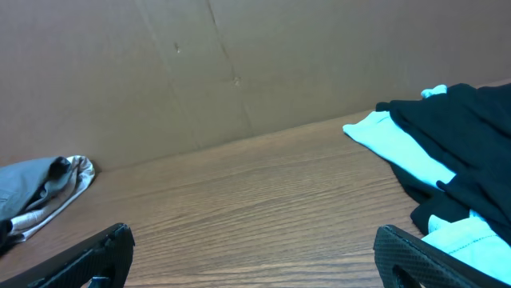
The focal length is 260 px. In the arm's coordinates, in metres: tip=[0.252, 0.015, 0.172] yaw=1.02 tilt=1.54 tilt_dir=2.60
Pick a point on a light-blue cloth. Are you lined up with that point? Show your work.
Light-blue cloth: pixel (465, 238)
Going straight down, the gripper lands: below the image
Error right in the image: about 0.156 m
Error up in the image: about 0.103 m
Image right, in the arm's axes = (cos(yaw), sin(yaw)) = (cos(1.02), sin(1.02)) = (0.523, 0.852)
Image up, in the arm's axes = (-sin(yaw), cos(yaw)) = (-0.852, 0.523)
Move = error right * image right + error up * image up = 0.156 * (0.523, 0.852) + 0.103 * (-0.852, 0.523) = (-0.006, 0.187) m
Goal = tip + move = (0.252, 0.015) + (-0.006, 0.187) = (0.246, 0.202) m
Length of the move = sqrt((-0.006)^2 + 0.187^2) = 0.187 m
Lined up (within 0.02 m)? 0.187 >= 0.02, so no
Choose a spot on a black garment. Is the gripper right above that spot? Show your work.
Black garment: pixel (457, 122)
Going straight down, the gripper lands: below the image
Error right in the image: about 0.284 m
Error up in the image: about 0.308 m
Image right, in the arm's axes = (cos(yaw), sin(yaw)) = (cos(1.02), sin(1.02)) = (0.523, 0.852)
Image up, in the arm's axes = (-sin(yaw), cos(yaw)) = (-0.852, 0.523)
Move = error right * image right + error up * image up = 0.284 * (0.523, 0.852) + 0.308 * (-0.852, 0.523) = (-0.114, 0.403) m
Goal = tip + move = (0.252, 0.015) + (-0.114, 0.403) = (0.138, 0.418) m
Length of the move = sqrt((-0.114)^2 + 0.403^2) = 0.419 m
Lined up (within 0.02 m)? 0.419 >= 0.02, so no
